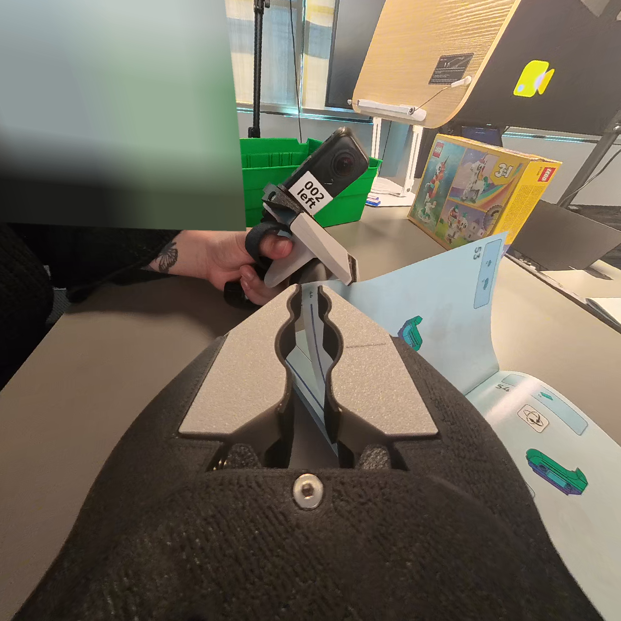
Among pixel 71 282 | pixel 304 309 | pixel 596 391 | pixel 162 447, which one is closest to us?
pixel 162 447

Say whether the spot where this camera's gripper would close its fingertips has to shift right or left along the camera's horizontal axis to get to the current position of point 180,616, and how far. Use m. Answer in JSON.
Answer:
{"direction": "left", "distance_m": 0.018}

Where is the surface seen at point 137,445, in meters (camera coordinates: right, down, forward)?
(-0.041, 0.032, 0.062)

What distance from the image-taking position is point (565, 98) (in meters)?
1.39

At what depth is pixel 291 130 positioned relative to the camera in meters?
2.46

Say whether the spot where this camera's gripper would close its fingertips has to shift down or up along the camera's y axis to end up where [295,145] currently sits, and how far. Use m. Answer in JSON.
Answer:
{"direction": "up", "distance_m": 0.327}

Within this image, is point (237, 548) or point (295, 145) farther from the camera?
point (295, 145)

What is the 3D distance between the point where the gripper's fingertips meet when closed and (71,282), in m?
0.26

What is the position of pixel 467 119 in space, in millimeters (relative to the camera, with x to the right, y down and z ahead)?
(843, -1023, 1395)

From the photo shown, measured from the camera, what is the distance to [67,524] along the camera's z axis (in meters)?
0.13

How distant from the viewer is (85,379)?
0.20m

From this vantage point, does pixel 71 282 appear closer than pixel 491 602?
No

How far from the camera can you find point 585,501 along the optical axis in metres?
0.16

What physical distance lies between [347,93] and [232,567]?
5.389 feet

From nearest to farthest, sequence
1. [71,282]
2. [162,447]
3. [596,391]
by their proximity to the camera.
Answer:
[162,447]
[596,391]
[71,282]

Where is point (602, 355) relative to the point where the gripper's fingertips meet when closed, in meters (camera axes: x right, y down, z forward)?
(0.297, 0.059, 0.111)

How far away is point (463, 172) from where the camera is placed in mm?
381

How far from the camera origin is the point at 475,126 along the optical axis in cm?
141.5

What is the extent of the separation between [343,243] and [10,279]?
0.37m

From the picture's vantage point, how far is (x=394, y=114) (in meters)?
0.52

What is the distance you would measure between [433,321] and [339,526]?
0.16m

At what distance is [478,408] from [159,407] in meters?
0.21

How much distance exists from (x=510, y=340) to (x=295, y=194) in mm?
270

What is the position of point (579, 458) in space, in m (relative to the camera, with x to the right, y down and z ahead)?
(0.181, 0.100, 0.175)

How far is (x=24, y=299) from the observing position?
0.23m

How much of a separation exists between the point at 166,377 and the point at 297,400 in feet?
0.34

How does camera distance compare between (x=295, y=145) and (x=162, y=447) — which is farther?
(x=295, y=145)
